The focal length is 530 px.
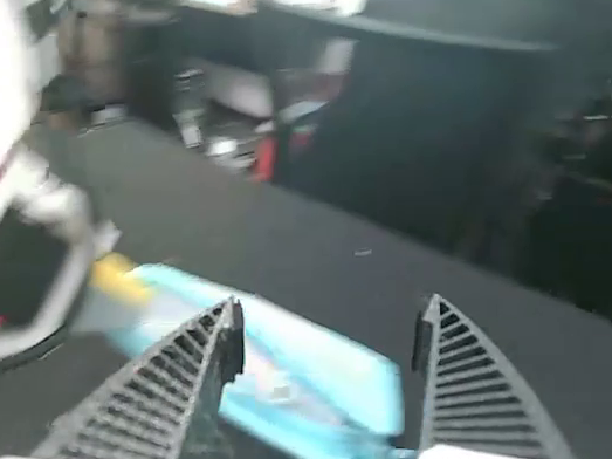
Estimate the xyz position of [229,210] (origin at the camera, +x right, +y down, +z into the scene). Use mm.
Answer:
(-72, -18, 500)

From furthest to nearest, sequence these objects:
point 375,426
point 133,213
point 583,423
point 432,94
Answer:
point 432,94 → point 133,213 → point 583,423 → point 375,426

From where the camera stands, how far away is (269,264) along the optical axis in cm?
44.1

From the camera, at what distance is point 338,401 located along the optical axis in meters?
0.215

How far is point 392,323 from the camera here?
39.7 centimetres

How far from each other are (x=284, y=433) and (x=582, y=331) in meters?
0.296

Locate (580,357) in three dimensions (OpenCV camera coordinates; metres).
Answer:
(0.199, 0.093, 0.387)

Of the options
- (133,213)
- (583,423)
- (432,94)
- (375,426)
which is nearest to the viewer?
(375,426)

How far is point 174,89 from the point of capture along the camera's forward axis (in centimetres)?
209.6

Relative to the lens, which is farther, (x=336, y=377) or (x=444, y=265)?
(x=444, y=265)

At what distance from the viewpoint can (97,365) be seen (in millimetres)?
339

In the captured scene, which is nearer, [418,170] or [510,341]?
[510,341]

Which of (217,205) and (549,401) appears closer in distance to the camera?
(549,401)

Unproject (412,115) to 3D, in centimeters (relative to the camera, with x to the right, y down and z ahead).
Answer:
(14.8, -15.9, 73.6)

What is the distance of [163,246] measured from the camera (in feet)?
1.458

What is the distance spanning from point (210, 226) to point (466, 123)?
40.9cm

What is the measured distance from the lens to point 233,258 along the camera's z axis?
44.2 centimetres

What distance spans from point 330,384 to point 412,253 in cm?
27.0

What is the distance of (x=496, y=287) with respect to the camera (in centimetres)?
44.5

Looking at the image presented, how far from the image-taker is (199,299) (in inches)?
8.66

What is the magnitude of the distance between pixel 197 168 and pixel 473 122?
14.90 inches

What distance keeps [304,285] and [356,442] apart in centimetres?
21.3

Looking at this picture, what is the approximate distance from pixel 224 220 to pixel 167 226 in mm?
50
